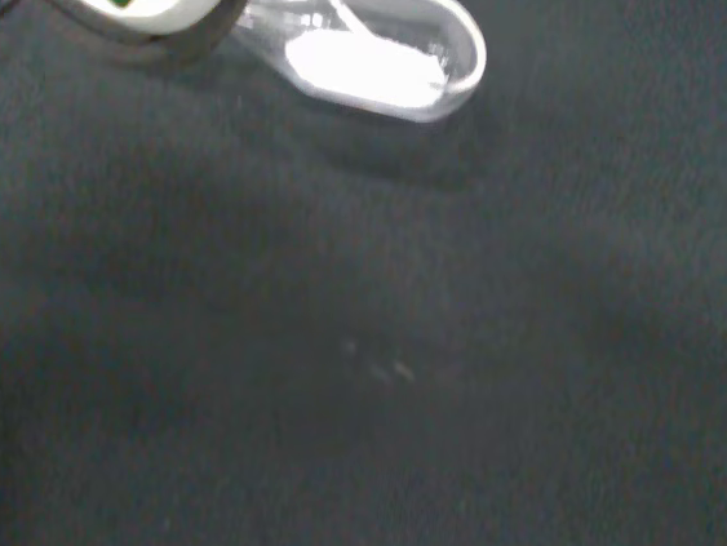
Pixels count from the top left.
Between the weighing funnel at (384, 56) and pixel (470, 407), the more distant from the lens is the weighing funnel at (384, 56).
The depth of pixel (439, 70) is 225 millimeters.
In camera coordinates, pixel (164, 322) has a depth of 190 millimeters.
In this photo, of pixel (438, 29) and pixel (225, 346), the more distant one is pixel (438, 29).
Pixel (634, 138) appears at a camera distance of 235 millimeters.
